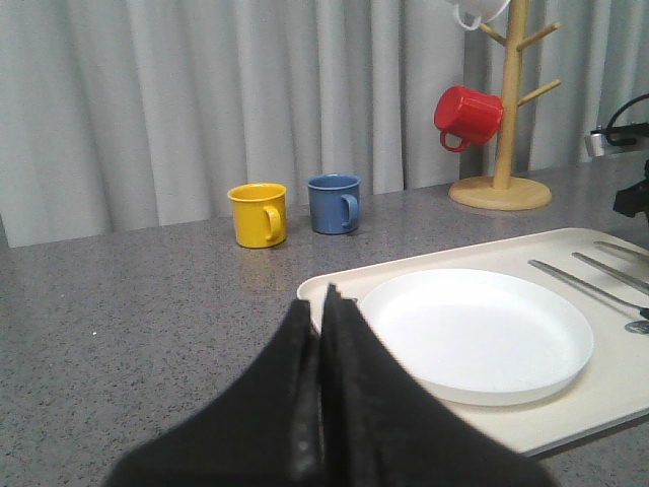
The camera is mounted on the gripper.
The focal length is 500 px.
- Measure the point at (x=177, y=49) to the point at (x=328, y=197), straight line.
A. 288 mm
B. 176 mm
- A
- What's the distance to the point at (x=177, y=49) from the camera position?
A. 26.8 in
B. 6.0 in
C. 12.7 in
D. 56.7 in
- A
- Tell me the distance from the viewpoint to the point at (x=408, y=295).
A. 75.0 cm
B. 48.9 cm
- B
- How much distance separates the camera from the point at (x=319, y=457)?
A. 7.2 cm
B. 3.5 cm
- A
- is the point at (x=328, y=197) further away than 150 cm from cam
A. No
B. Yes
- A
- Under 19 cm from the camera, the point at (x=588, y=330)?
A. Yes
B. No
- B
